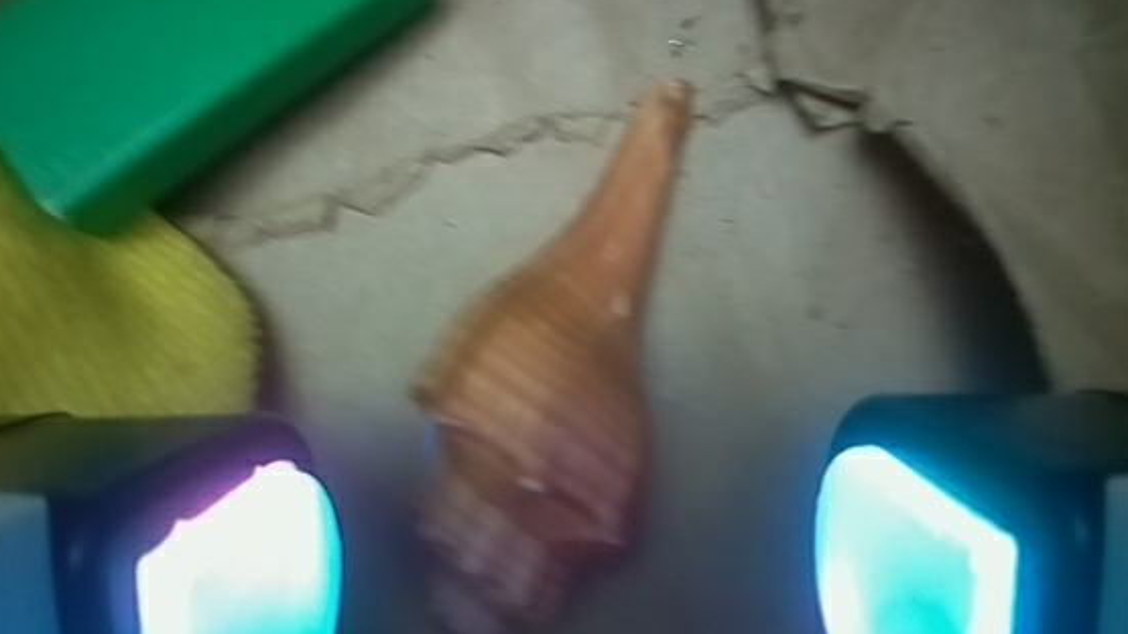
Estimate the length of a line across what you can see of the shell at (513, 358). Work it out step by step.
Actual size ≈ 2.6 cm
Edges: (437, 349), (638, 374)
Size in pixels = √((638 - 437)² + (374 - 349)²) = 203 px
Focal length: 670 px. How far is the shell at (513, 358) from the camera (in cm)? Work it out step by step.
Depth = focal length · actual size / size in pixels = 670 · 2.6 / 203 = 8.6 cm
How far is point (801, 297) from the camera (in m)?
0.108
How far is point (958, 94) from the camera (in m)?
0.111
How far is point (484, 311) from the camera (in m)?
0.089
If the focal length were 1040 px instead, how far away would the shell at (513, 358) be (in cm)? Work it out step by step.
Depth = focal length · actual size / size in pixels = 1040 · 2.6 / 203 = 13.3 cm
